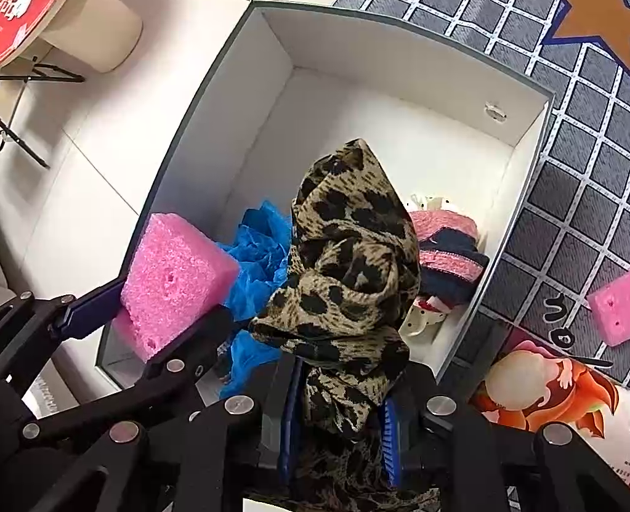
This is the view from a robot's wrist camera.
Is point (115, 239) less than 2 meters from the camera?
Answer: Yes.
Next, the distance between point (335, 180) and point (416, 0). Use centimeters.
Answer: 26.4 centimeters.
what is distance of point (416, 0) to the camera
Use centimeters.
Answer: 26.0 centimeters.
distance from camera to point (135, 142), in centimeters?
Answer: 104.4 centimeters.
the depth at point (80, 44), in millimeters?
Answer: 935 millimeters.
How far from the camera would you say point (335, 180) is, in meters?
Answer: 0.100 meters.
